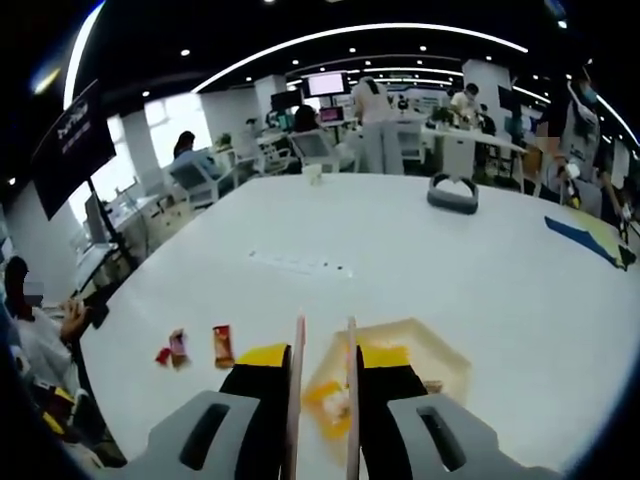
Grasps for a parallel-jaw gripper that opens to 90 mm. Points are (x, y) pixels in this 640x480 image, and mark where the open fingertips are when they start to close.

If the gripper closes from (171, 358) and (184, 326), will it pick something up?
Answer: No

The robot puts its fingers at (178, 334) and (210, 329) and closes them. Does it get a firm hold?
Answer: No

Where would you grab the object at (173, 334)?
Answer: [[165, 348], [194, 346]]

